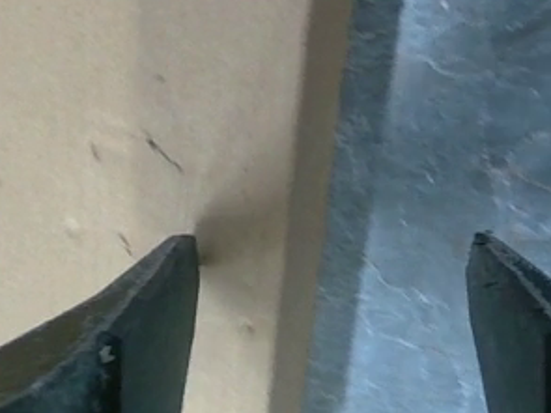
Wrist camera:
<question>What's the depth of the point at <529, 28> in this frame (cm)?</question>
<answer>Roughly 14.3 cm from the viewpoint.</answer>
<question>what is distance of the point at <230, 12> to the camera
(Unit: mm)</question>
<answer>Looks like 132 mm.</answer>
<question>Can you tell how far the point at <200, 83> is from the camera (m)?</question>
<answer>0.139 m from the camera.</answer>
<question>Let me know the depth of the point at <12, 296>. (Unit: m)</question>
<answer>0.176 m from the camera.</answer>
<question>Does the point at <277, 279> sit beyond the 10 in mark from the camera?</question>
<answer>no</answer>
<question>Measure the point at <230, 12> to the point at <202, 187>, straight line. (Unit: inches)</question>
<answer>approx 1.4 in</answer>
